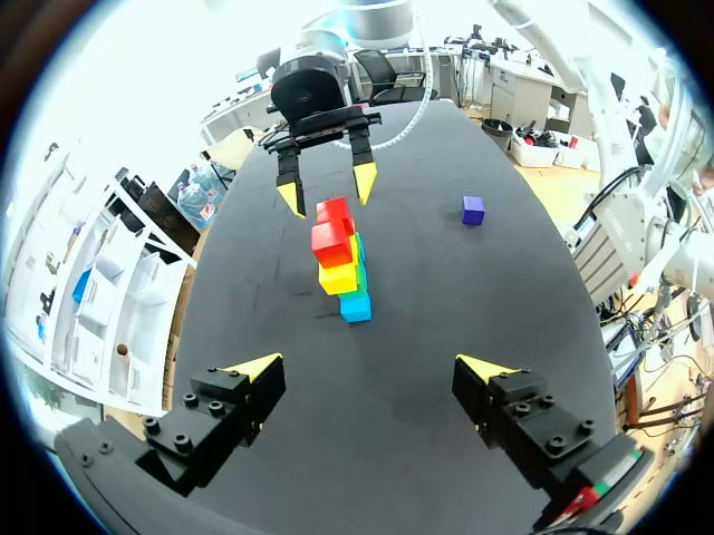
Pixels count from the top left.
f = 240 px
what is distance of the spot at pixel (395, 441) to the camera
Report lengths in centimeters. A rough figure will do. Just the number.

20

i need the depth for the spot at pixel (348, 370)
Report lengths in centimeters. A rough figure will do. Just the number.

26

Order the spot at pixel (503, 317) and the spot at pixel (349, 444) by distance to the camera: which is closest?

spot at pixel (349, 444)

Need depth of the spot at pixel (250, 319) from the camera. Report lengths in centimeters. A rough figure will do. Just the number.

31

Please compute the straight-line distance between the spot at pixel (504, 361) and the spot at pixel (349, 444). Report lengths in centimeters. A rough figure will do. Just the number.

20

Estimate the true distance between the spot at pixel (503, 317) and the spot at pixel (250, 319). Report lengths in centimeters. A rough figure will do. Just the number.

35

